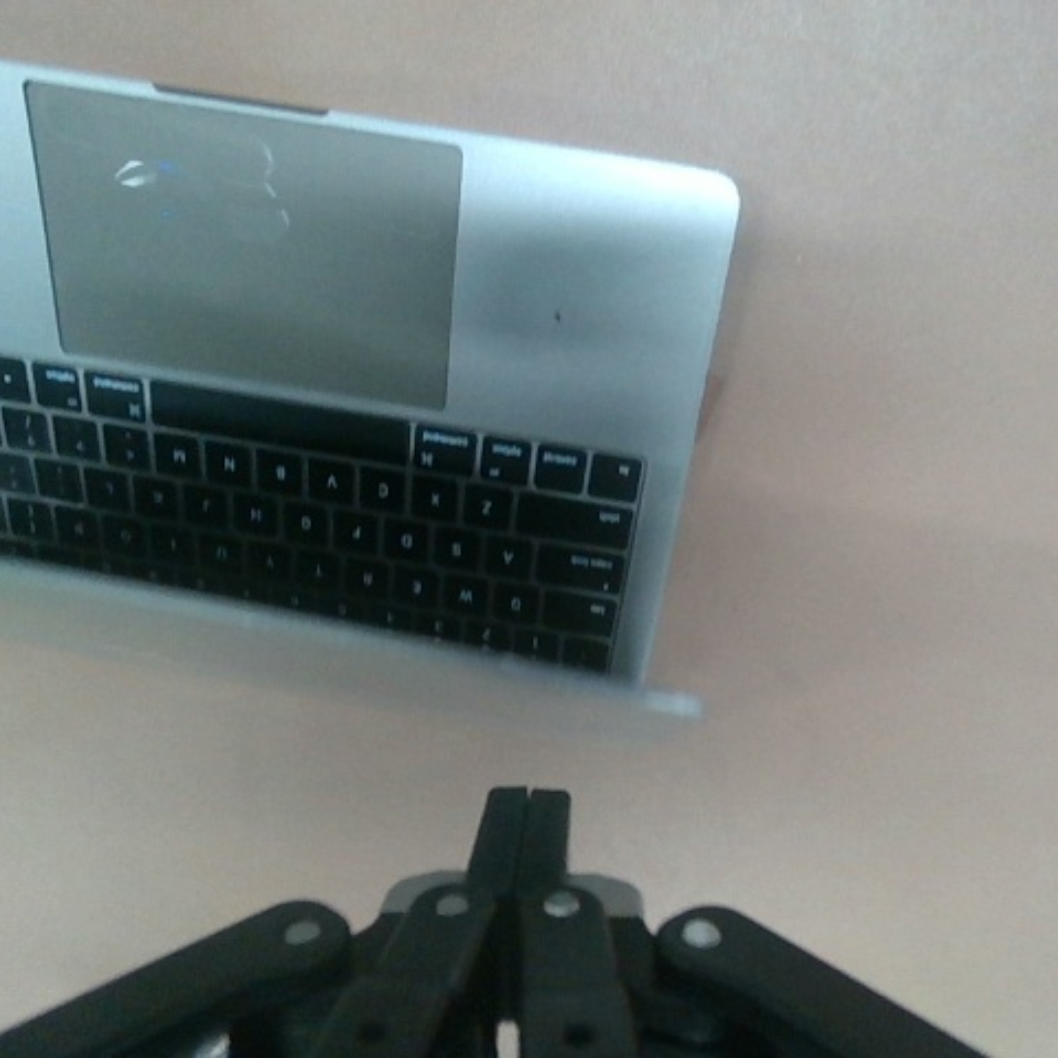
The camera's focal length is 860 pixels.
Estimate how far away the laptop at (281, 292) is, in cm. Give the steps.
True size ≈ 17.9 cm
Edge pixels: (230, 604), (311, 110)
Size in pixels = √((311 − 230)² + (604 − 110)²) = 501 px
Depth = focal length × true size ÷ size in pixels = 860 × 17.9 ÷ 501 = 30.7 cm
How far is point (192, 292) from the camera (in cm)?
27.5
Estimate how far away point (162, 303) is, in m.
0.28
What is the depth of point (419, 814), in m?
0.37
